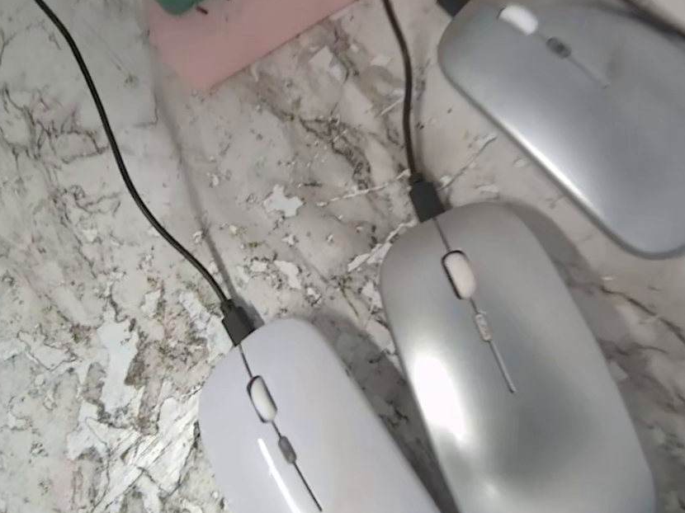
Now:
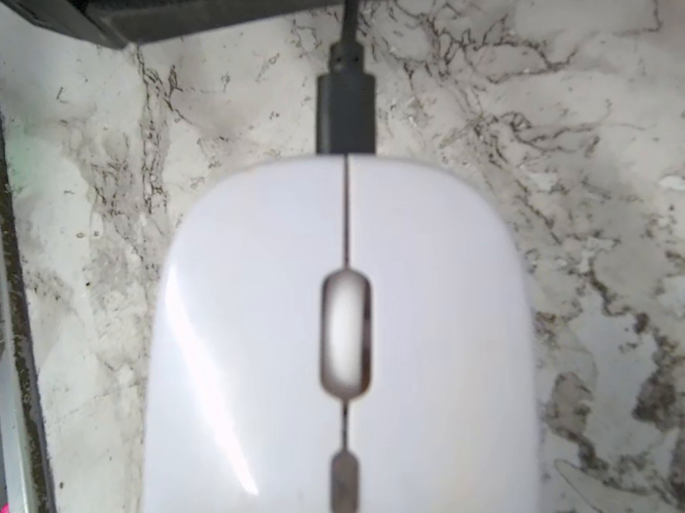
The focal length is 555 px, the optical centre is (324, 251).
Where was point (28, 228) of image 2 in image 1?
out of view
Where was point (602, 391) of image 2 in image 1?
[111, 371]
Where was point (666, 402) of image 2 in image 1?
[140, 372]
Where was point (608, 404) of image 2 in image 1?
[113, 379]
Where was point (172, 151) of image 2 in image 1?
out of view
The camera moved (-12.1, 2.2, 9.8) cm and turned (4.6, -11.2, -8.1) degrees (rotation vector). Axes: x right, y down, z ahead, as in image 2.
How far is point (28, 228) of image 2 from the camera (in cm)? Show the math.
Same point in image 1: out of view, so can't triangulate
Depth ≈ 26.2 cm
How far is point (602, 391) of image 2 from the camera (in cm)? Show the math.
Same point in image 1: (111, 371)
Lens distortion: small, but non-square pixels can throw off triangulation
Depth ≈ 14.1 cm
